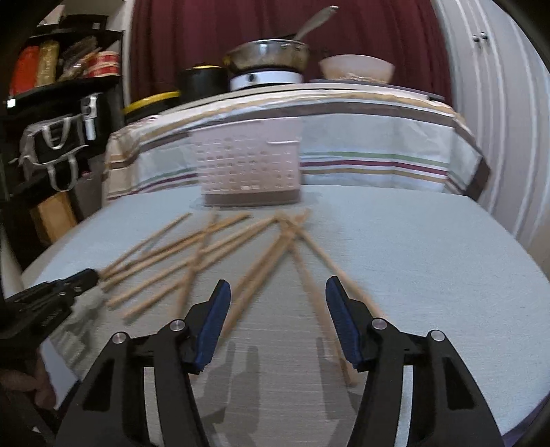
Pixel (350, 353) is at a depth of 7cm.
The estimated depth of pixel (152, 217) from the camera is 36cm.
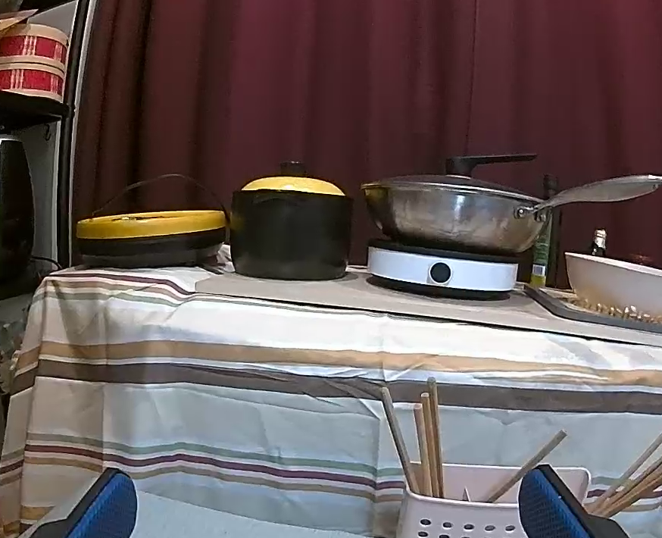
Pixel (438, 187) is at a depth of 63cm.
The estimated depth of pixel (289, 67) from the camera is 109cm.
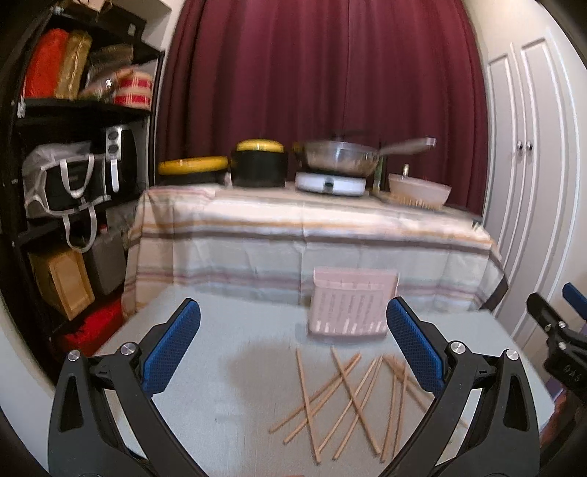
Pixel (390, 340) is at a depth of 44cm.
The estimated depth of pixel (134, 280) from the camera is 68cm.
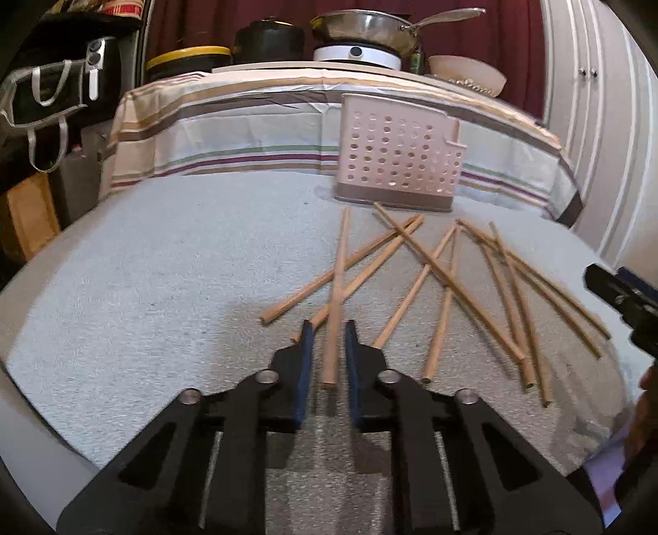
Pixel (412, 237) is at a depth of 24cm.
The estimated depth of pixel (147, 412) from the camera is 9cm.
